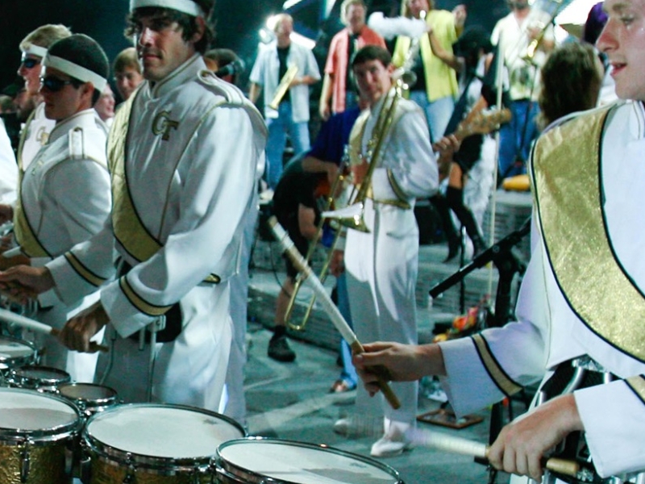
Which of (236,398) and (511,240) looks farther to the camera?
(236,398)

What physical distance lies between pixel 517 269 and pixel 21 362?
1683 mm

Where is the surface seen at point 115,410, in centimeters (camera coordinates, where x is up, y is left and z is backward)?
(-42, 51, -224)

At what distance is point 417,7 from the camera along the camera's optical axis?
22.7 ft

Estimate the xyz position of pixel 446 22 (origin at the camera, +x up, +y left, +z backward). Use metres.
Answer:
(1.74, -0.98, -6.93)

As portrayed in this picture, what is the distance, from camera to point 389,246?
460 centimetres

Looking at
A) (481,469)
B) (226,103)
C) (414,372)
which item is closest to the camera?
(414,372)

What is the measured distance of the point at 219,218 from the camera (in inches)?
98.3

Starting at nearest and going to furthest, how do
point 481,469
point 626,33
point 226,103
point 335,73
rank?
point 626,33 → point 226,103 → point 481,469 → point 335,73

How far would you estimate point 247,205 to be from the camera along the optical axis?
8.72 ft

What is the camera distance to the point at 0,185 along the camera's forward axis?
5.15m

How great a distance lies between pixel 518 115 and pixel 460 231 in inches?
38.9

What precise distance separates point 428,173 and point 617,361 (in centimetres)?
338

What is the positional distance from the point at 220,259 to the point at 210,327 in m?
0.29

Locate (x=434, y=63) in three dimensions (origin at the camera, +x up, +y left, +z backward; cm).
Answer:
(141, -89, -687)

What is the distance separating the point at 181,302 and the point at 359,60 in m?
2.46

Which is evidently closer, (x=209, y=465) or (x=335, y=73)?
(x=209, y=465)

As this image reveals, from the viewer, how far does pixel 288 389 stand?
5776 millimetres

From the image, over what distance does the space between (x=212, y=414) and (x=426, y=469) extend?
86.5 inches

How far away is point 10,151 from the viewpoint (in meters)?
5.29

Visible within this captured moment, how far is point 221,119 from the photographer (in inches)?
100

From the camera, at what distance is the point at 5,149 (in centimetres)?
524

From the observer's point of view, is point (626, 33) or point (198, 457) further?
point (198, 457)
